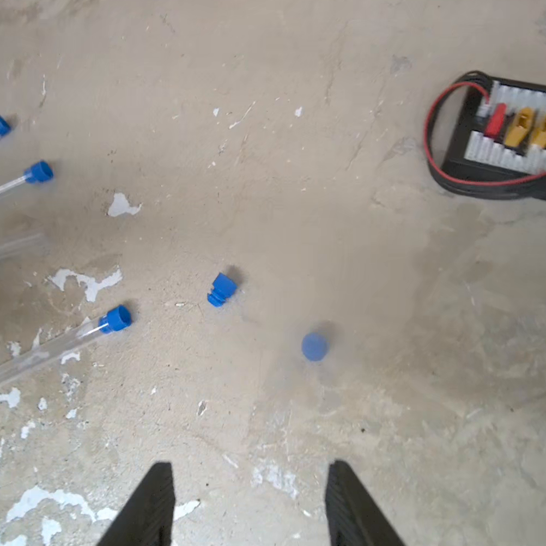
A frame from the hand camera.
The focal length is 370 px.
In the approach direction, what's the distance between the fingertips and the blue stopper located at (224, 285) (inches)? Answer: 6.4 in.
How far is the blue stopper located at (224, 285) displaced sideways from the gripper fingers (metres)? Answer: Left: 0.017 m.
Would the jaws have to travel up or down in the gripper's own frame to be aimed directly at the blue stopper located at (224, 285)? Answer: Down.
